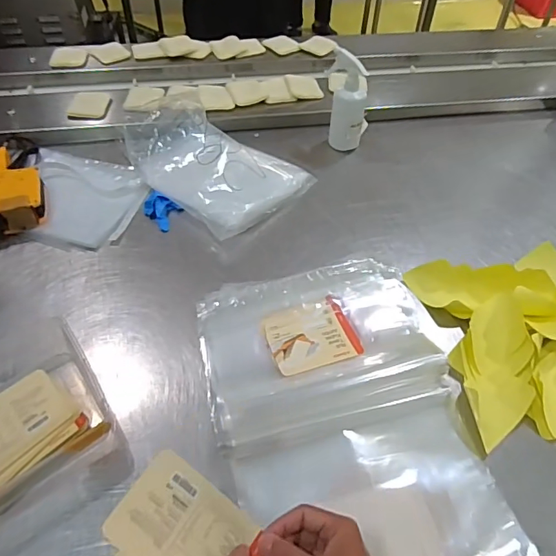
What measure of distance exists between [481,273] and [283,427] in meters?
0.414

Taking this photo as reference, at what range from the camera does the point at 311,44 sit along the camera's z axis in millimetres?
1248

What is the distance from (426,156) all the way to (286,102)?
361 millimetres

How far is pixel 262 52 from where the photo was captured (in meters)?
1.224

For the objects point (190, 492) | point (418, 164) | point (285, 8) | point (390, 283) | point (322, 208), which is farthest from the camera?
point (285, 8)

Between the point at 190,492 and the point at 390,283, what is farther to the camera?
the point at 390,283

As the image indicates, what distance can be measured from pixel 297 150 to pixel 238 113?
17.0cm

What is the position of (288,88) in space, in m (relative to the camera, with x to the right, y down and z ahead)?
(0.028, -0.474, 1.109)

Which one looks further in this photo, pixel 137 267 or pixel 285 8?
pixel 285 8

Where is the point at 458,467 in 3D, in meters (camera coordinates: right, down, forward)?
(0.232, 0.240, 0.614)

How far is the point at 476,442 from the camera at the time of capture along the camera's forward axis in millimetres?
632

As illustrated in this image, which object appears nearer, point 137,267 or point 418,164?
point 137,267

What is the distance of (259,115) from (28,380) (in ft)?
2.408

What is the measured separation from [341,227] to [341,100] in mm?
297

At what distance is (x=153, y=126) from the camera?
3.051 feet

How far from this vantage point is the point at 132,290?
2.583 feet

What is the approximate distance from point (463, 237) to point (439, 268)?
143 millimetres

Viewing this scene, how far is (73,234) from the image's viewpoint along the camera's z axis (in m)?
0.847

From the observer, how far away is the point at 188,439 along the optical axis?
633 mm

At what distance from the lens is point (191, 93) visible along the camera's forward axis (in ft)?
3.467

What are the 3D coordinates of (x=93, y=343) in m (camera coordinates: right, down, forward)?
(-0.276, 0.094, 0.716)

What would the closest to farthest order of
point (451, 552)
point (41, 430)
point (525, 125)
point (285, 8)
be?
point (451, 552) → point (41, 430) → point (525, 125) → point (285, 8)

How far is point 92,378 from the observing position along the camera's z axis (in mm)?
674
